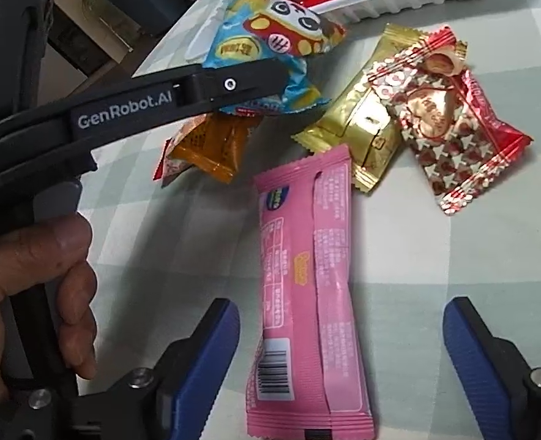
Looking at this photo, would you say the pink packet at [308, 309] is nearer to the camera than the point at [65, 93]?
yes
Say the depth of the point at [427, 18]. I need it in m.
Somewhere near 0.191 metres.
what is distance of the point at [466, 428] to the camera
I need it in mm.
Depth: 93 millimetres.
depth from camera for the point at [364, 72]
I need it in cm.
About 16.2 centimetres.
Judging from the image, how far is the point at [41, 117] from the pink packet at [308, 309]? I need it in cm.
11.6 centimetres
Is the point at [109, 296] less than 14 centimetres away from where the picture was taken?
no
